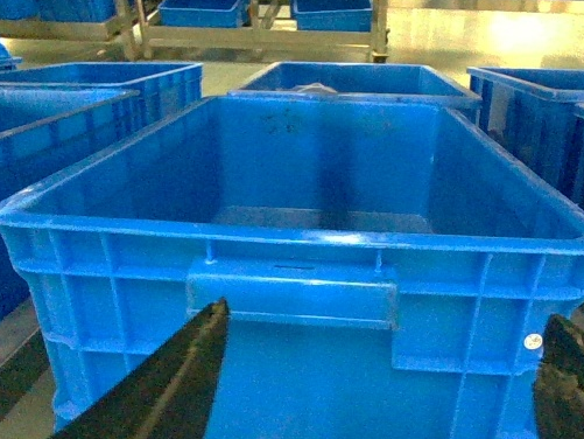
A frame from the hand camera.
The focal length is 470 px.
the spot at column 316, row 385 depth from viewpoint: 27 cm
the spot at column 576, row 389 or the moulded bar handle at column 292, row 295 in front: The spot at column 576, row 389
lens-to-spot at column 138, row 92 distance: 67 cm
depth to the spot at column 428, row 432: 28 cm
